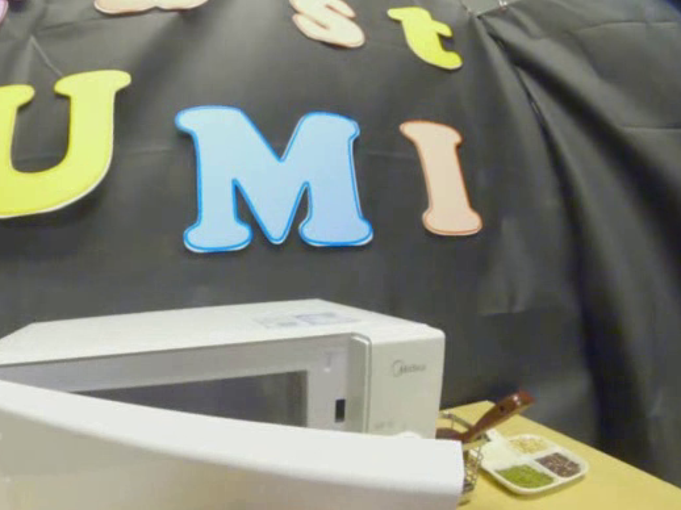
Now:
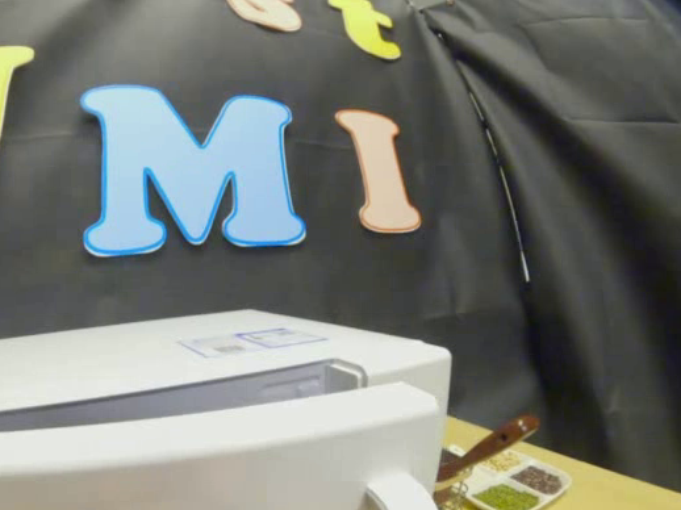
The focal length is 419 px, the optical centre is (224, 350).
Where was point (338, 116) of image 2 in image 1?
[403, 127]
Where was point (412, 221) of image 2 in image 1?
[473, 225]
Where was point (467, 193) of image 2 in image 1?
[528, 197]
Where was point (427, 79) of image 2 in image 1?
[489, 87]
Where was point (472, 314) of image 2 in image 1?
[529, 312]
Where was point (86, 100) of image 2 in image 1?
[179, 120]
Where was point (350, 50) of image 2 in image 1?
[412, 62]
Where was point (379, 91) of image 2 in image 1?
[442, 101]
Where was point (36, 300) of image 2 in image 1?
[145, 286]
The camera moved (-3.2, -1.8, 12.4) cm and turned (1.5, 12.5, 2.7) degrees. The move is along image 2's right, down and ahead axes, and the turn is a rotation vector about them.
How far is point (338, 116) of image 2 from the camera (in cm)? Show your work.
Match in image 1: (403, 127)
Lens distortion: too large to triangulate
Depth by eye: about 69.2 cm
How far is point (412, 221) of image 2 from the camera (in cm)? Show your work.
Match in image 1: (473, 225)
Lens distortion: too large to triangulate
Depth by eye: about 75.9 cm
